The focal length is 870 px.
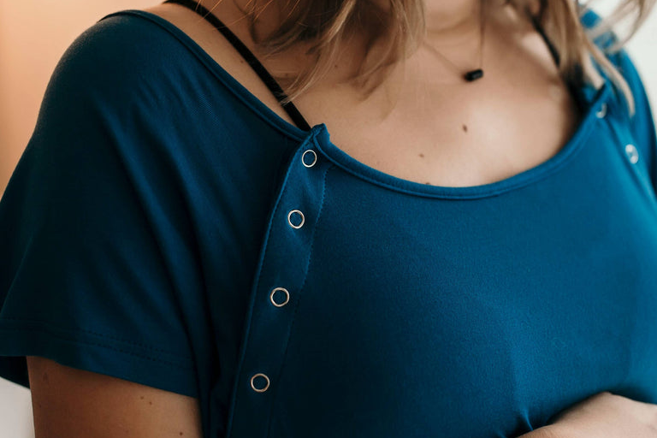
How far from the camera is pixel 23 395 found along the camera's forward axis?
56.7 inches

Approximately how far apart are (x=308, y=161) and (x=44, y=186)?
8.0 inches

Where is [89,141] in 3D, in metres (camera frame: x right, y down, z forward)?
(-0.18, -0.06, 0.66)

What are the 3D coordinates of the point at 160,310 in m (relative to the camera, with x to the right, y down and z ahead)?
(-0.13, 0.07, 0.66)

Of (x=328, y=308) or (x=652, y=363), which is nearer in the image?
(x=328, y=308)

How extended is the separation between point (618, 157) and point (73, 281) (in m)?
0.58

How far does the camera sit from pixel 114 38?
69 cm

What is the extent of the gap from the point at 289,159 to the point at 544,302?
26cm

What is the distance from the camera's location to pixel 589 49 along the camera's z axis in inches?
38.7

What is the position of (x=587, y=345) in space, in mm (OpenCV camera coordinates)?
(236, 115, 777)

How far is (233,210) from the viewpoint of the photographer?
688 mm

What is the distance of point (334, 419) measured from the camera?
2.24ft

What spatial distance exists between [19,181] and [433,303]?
35cm

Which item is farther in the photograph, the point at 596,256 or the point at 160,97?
the point at 596,256

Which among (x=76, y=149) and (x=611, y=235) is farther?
(x=611, y=235)

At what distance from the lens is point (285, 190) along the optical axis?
686mm

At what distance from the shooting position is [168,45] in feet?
2.29

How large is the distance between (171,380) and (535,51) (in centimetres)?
57

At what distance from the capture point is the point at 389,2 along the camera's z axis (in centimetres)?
78

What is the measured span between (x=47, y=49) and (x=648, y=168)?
1.20m

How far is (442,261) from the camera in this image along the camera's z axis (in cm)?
72
